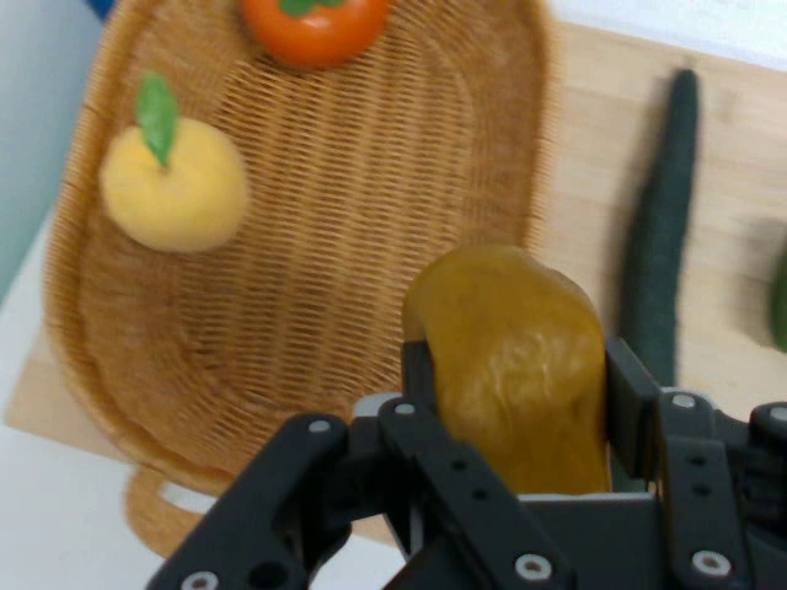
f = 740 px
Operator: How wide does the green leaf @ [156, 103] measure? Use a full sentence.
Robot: Width-wise, the green leaf @ [156, 103] comes in at 0.021 meters.
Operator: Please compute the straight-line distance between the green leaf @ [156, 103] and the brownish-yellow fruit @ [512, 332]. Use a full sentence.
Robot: In the real scene, the green leaf @ [156, 103] and the brownish-yellow fruit @ [512, 332] are separated by 0.309 meters, point to point.
